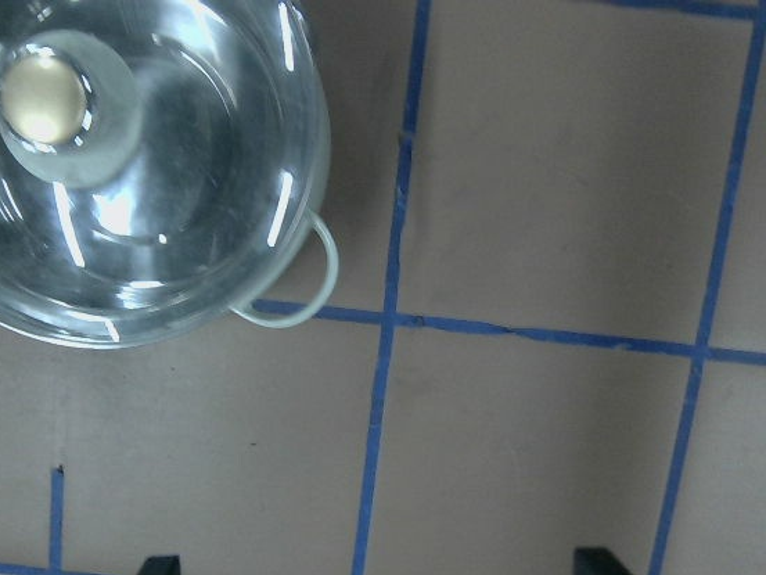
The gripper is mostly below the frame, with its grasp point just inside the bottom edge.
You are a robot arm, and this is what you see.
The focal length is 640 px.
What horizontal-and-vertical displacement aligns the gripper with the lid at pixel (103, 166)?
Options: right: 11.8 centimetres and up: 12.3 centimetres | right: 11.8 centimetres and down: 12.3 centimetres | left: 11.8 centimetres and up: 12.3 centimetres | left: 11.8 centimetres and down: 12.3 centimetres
left: 11.8 centimetres and up: 12.3 centimetres
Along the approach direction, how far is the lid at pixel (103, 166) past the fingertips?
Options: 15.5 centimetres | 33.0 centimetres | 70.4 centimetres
15.5 centimetres
